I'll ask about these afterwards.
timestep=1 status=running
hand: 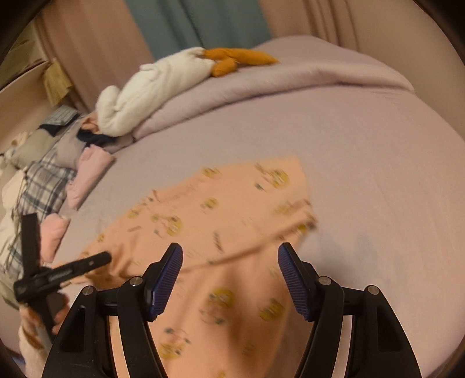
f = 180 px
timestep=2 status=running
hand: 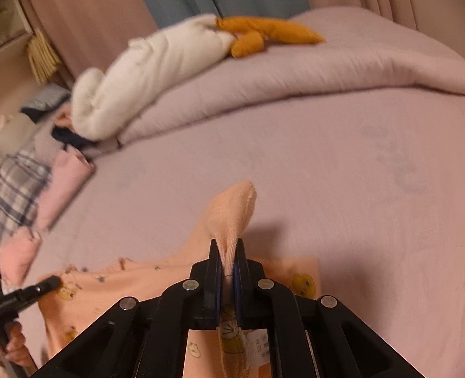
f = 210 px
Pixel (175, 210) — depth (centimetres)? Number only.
27.5

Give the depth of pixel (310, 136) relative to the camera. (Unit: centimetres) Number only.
27.1

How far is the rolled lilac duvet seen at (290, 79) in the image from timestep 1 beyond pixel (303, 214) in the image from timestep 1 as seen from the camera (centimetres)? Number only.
20.8

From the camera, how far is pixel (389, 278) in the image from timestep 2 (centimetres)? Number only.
12.3

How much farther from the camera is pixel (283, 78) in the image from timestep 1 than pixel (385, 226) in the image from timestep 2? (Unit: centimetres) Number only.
26.6

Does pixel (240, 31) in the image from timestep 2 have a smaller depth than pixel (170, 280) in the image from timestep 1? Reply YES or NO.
NO

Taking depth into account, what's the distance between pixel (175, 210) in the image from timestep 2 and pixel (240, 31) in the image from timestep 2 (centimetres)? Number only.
52.0

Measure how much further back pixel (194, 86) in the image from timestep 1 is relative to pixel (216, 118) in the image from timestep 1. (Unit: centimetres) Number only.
11.5

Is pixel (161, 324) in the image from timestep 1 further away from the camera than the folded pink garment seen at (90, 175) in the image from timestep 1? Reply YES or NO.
NO

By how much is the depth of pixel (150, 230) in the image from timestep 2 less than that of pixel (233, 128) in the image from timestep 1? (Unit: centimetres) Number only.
14.0

